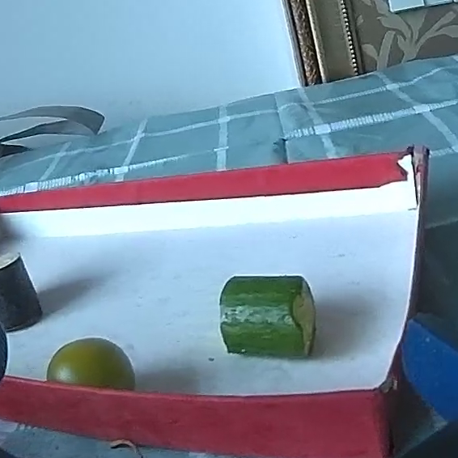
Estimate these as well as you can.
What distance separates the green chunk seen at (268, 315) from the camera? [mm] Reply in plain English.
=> The z-distance from the camera to the green chunk seen at (268, 315) is 229mm.
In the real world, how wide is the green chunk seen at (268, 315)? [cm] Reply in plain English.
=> The real-world width of the green chunk seen at (268, 315) is close to 3.8cm.
